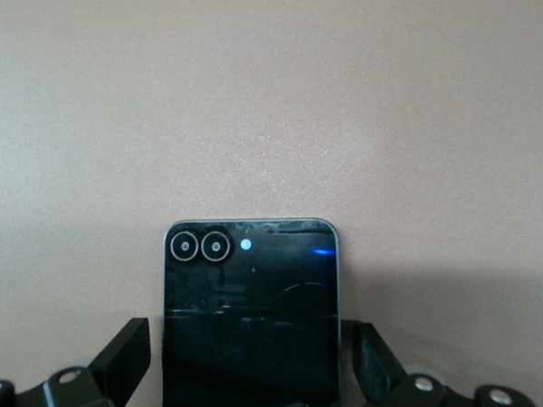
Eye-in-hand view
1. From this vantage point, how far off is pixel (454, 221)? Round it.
Depth: 14 centimetres.
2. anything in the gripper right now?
A dark phone is between the jaws, but I can't tell if they're actually gripping it.
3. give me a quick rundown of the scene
A glossy black phone with two rear camera lenses and a round flash sits back-side toward the camera, between two black gripper jaws. Behind it is a plain beige surface with a soft shadow on the right. Nothing else is in view.
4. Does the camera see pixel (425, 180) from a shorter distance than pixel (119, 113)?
Yes.
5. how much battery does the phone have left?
Can't tell from the photo.
